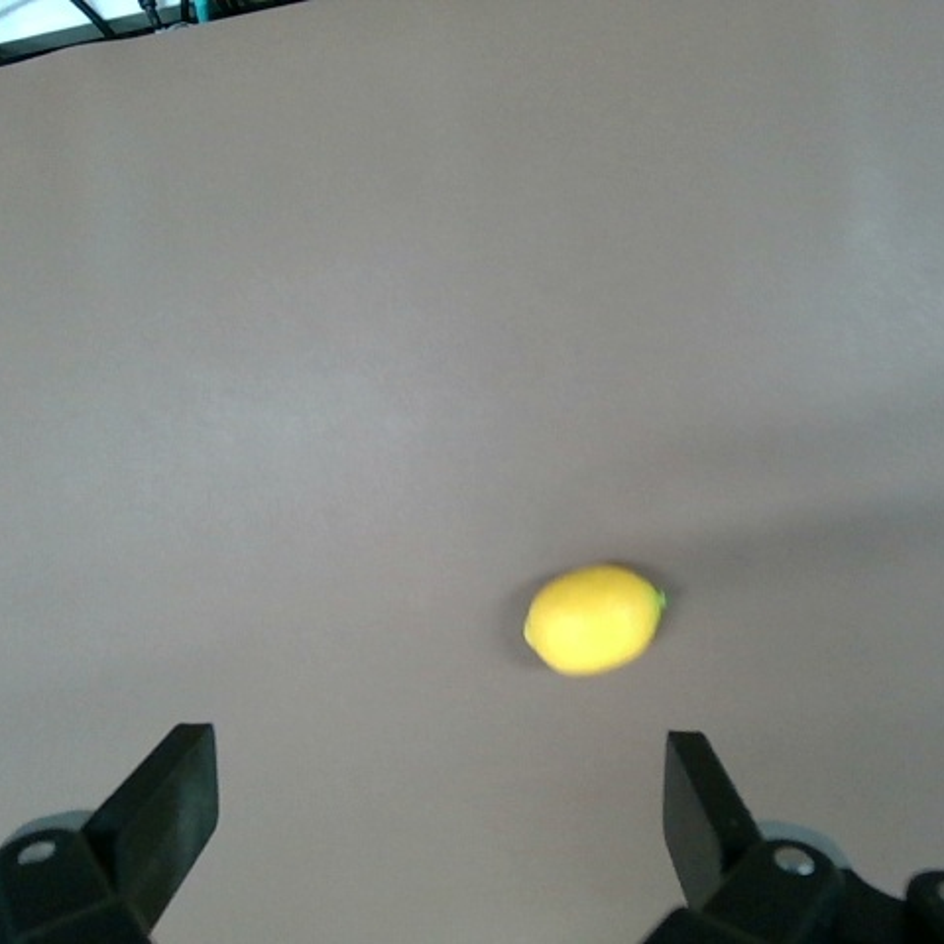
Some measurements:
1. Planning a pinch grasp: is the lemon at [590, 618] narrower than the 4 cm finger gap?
No.
